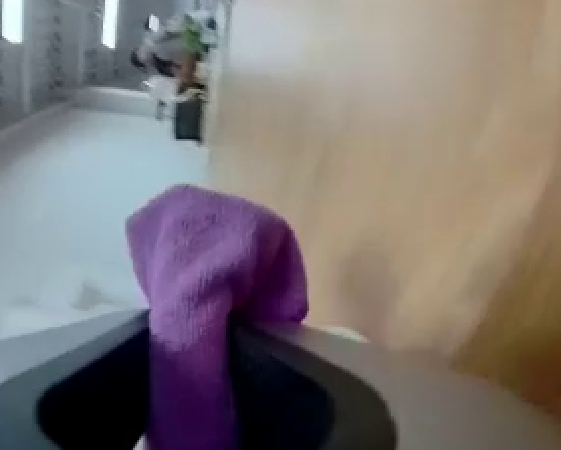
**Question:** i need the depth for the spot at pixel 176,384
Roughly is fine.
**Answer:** It's roughly 9 cm from the lens.

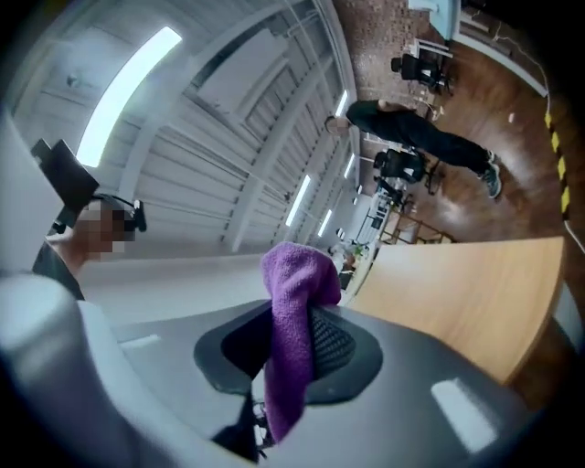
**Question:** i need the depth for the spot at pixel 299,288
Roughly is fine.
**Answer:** It's roughly 9 cm from the lens.

